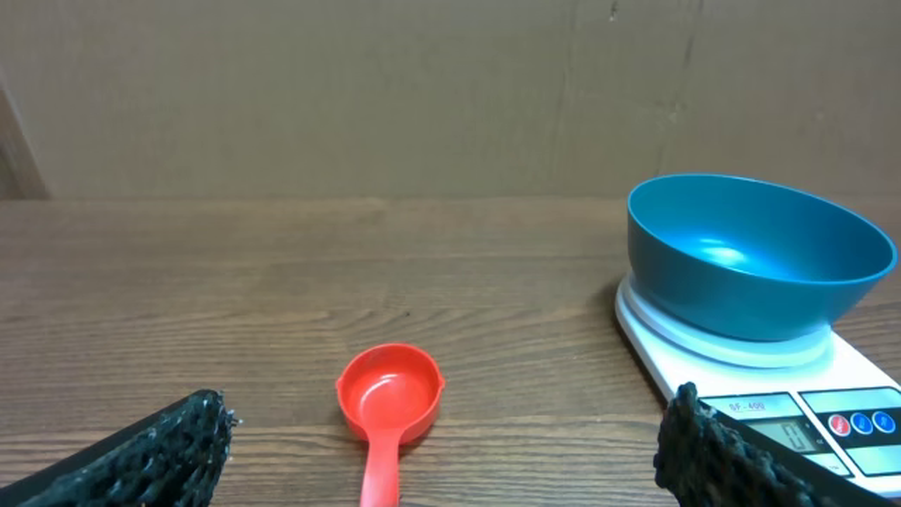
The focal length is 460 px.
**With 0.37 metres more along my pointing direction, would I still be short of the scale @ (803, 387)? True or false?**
False

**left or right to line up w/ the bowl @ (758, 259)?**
right

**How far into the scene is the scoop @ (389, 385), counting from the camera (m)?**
0.312

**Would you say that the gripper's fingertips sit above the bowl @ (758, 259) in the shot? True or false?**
False

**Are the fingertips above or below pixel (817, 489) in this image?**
Above

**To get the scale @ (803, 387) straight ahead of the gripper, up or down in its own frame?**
down

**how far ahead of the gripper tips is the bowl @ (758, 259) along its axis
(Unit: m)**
0.275

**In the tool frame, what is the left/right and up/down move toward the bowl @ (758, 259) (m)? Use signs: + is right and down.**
0.260, 0.102

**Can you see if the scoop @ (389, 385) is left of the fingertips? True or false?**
True

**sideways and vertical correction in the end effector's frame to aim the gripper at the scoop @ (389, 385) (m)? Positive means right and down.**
-0.042, 0.145

